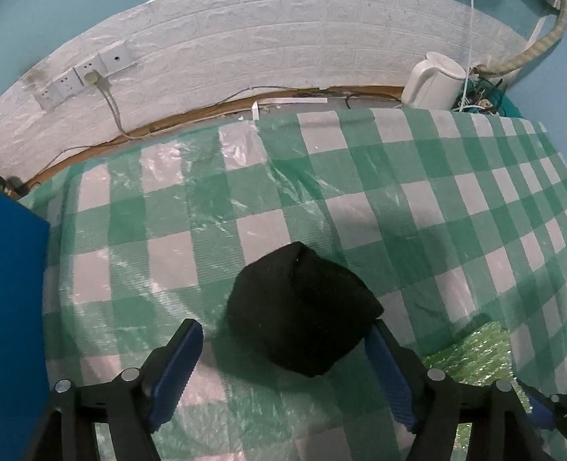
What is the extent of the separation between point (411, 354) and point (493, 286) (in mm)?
137

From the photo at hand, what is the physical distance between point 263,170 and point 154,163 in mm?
79

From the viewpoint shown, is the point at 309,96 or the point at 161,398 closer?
the point at 161,398

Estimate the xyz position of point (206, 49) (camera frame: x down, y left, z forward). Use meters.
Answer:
(-0.466, 0.192, 0.521)

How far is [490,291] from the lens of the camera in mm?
149

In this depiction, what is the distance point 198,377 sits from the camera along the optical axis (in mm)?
123

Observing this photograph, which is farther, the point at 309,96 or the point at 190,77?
the point at 309,96

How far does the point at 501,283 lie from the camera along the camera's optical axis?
15.1 centimetres

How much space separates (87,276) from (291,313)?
0.136 meters

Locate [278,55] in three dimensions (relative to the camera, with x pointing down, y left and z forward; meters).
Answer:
(-0.475, 0.012, 0.586)

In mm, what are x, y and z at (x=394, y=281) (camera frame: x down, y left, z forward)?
(32, -71, 152)

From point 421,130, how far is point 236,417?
24.6 centimetres

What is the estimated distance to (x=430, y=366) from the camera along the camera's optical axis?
0.417ft

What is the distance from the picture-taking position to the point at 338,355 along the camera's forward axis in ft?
0.367

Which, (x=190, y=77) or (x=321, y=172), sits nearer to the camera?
(x=321, y=172)

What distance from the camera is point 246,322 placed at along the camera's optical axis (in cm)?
11.6

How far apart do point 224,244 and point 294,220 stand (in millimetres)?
45

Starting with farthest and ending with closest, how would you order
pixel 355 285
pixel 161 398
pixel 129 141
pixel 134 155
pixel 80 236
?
pixel 129 141
pixel 134 155
pixel 80 236
pixel 355 285
pixel 161 398

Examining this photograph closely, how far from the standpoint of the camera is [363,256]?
157mm

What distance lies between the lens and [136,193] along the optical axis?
0.523 ft

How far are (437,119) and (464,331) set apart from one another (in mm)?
175

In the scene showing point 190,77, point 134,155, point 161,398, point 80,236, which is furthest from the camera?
point 190,77

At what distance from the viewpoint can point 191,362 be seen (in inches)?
3.61
